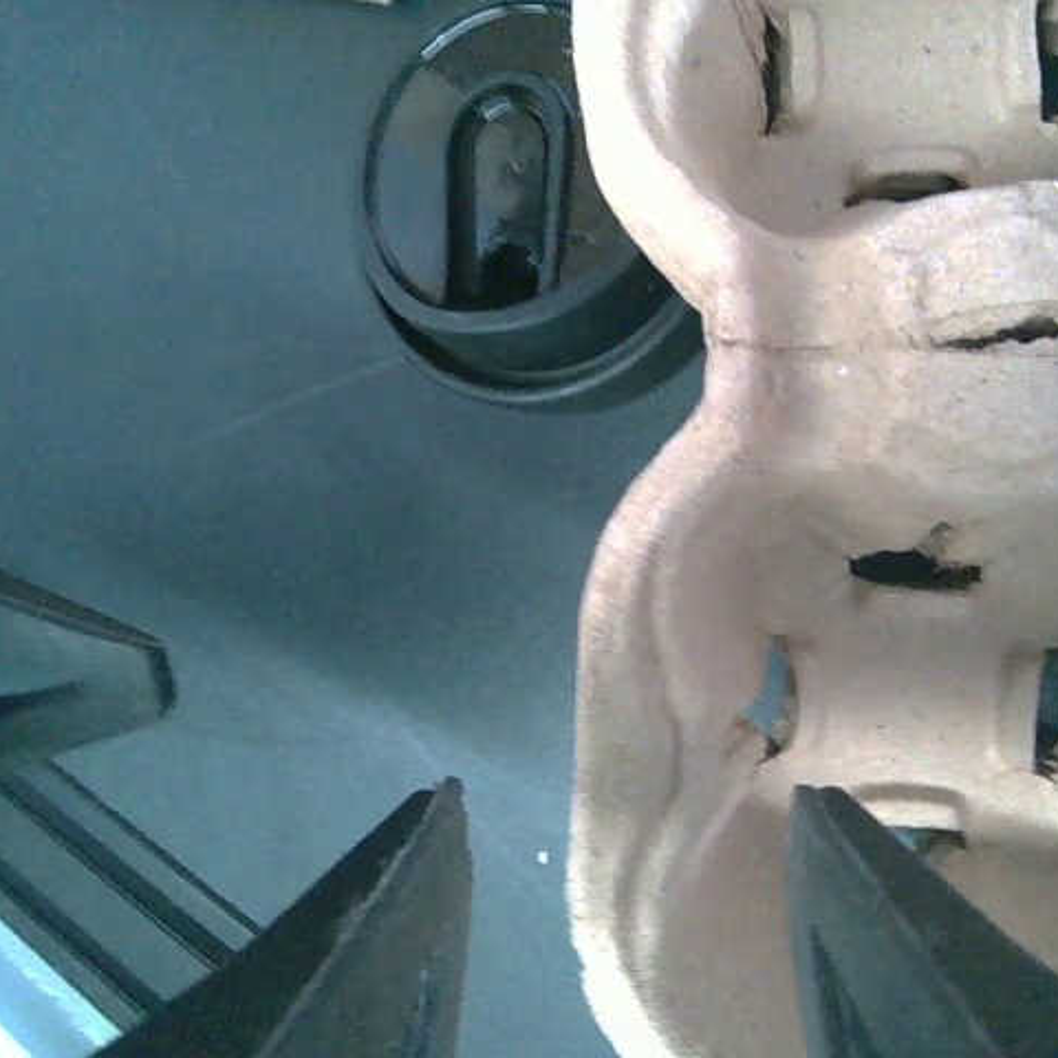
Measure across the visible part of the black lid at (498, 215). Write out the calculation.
Physical size ≈ 7.6 cm
Edge pixels: (427, 44), (576, 400)
Size in the image = √((576 - 427)² + (400 - 44)²) = 386 px
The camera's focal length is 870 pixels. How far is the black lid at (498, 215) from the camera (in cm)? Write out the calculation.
Depth = focal length × physical size / size in the image = 870 × 7.6 / 386 = 17.1 cm
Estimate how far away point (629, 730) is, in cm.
11.0
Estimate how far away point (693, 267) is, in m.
0.108
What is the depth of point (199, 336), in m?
0.237
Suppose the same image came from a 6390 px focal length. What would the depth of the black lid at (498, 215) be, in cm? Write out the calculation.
Depth = focal length × physical size / size in the image = 6390 × 7.6 / 386 = 125.8 cm
